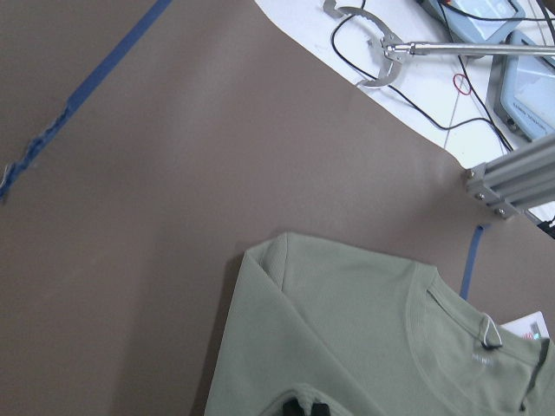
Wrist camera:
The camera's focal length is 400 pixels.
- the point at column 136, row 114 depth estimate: 32.5 cm
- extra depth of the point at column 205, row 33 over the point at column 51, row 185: 9.2 cm
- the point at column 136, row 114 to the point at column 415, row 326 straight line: 31.1 cm
